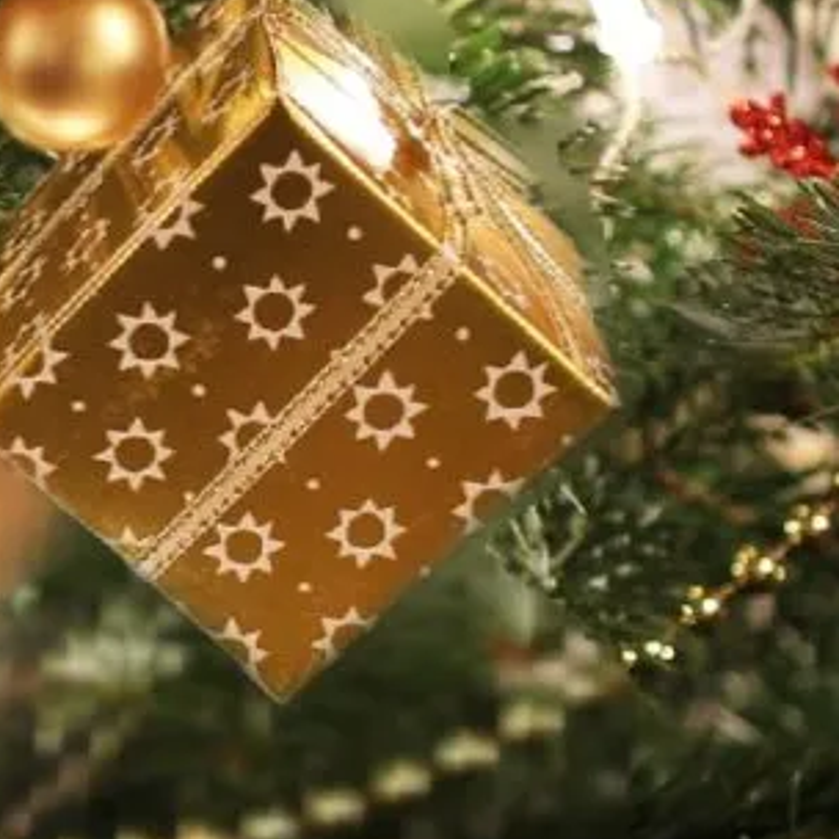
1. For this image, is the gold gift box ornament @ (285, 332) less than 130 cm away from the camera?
yes
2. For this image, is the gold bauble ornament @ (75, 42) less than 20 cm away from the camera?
no
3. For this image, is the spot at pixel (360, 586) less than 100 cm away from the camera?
yes
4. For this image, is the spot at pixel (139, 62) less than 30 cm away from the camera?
no
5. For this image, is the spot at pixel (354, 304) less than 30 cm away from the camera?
no
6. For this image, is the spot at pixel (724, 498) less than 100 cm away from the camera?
yes
